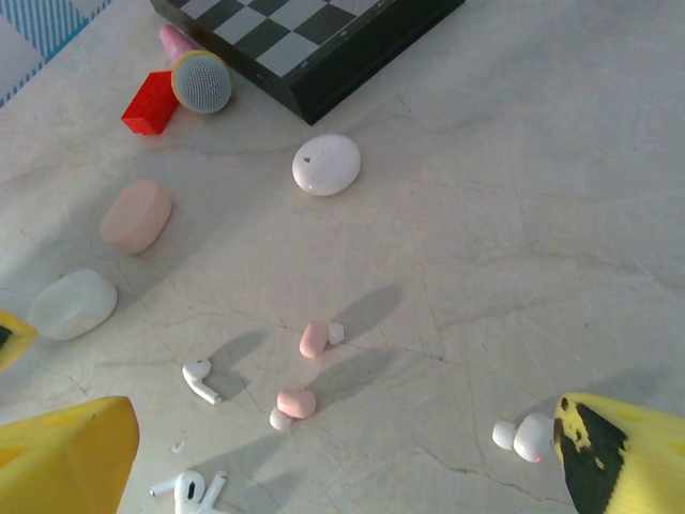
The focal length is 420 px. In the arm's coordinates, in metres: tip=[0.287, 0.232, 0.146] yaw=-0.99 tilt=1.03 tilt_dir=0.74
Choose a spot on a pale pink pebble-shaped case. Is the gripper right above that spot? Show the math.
Pale pink pebble-shaped case: at (134, 222)
Spot straight below the gripper: (417, 471)
Gap right in the picture ≈ -0.190 m
Gap up in the picture ≈ 0.171 m
Picture right, in the arm's axes = (cos(yaw), sin(yaw)) = (cos(-0.99), sin(-0.99)) = (0.549, -0.836)
Picture up, in the arm's axes = (-sin(yaw), cos(yaw)) = (0.836, 0.549)
Move = gap right × picture right + gap up × picture up = -0.190 × (0.549, -0.836) + 0.171 × (0.836, 0.549) = (0.039, 0.253) m
New position = tip + move = (0.287, 0.232) + (0.039, 0.253) = (0.326, 0.485) m
Length of the move = √(0.039² + 0.253²) = 0.256 m
Lined up (within 0.02 m)? 0.256 ≥ 0.02, so no
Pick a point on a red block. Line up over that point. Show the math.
Red block: at (153, 106)
Spot straight below the gripper: (417, 471)
Gap right in the picture ≈ -0.209 m
Gap up in the picture ≈ 0.310 m
Picture right, in the arm's axes = (cos(yaw), sin(yaw)) = (cos(-0.99), sin(-0.99)) = (0.549, -0.836)
Picture up, in the arm's axes = (-sin(yaw), cos(yaw)) = (0.836, 0.549)
Move = gap right × picture right + gap up × picture up = -0.209 × (0.549, -0.836) + 0.310 × (0.836, 0.549) = (0.144, 0.345) m
New position = tip + move = (0.287, 0.232) + (0.144, 0.345) = (0.431, 0.577) m
Length of the move = √(0.144² + 0.345²) = 0.374 m
Lined up already (within 0.02 m)? 0.374 ≥ 0.02, so no
